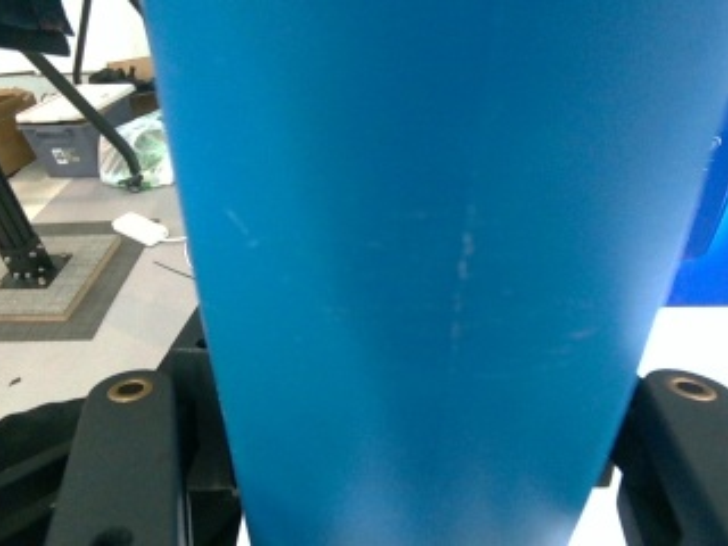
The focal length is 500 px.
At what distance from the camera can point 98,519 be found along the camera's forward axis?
0.050 metres

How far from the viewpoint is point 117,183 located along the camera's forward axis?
80.12 inches

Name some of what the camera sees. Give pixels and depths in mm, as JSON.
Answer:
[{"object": "blue wall", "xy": [424, 260], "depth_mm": 45}]

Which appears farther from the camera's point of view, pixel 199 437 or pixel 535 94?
pixel 199 437

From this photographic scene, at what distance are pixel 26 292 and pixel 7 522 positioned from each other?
1.750 m

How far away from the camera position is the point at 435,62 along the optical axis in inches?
1.43

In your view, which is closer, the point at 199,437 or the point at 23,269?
the point at 199,437

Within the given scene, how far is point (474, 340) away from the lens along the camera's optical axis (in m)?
0.050

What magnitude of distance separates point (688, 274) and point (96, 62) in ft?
11.598

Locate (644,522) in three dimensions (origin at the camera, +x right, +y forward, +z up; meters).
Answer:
(0.039, 0.072, -0.035)

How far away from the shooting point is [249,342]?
54 millimetres

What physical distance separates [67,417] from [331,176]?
435 mm

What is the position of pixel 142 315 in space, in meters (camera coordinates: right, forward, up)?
(-0.654, 1.419, -0.124)

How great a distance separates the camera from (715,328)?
0.366 metres

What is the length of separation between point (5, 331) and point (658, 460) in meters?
1.708

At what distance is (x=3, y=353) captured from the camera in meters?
1.309

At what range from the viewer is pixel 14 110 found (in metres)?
2.224

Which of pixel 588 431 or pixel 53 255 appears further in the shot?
pixel 53 255
